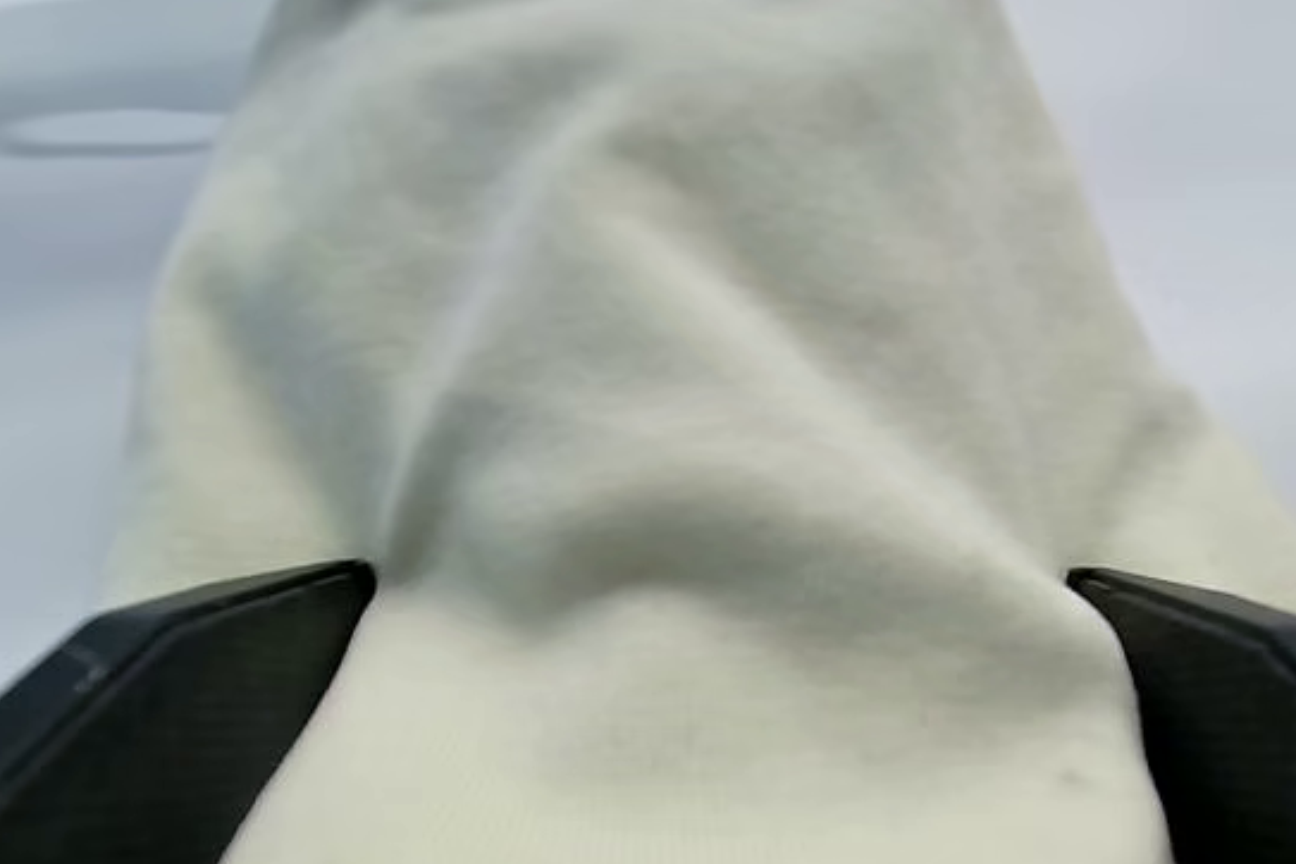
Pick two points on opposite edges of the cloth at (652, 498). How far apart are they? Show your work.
Real span ≈ 15.2 cm
Endpoints: (127, 498), (1273, 498)
Span in the image = 1273 - 127 = 1146 px
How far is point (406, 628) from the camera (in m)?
0.08
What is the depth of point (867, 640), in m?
0.07
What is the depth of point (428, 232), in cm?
9.5
